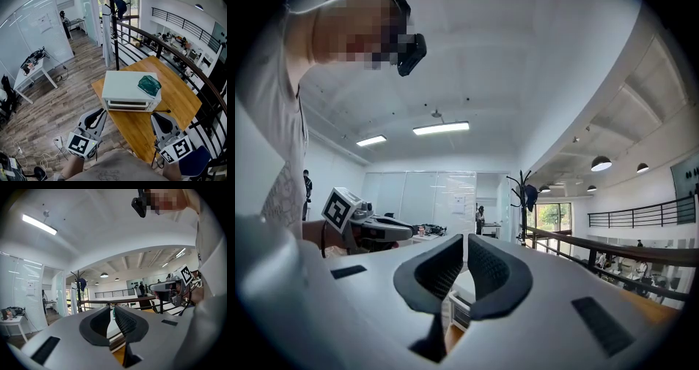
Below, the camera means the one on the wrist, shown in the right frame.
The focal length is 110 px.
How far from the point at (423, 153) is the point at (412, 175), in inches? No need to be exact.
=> 31 in
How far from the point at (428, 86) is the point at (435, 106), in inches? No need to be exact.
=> 20 in
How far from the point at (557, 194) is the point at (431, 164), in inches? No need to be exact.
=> 218 in
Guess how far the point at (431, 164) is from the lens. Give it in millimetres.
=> 3087 mm
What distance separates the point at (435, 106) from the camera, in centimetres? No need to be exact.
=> 225 cm
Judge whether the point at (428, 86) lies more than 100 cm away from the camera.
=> yes
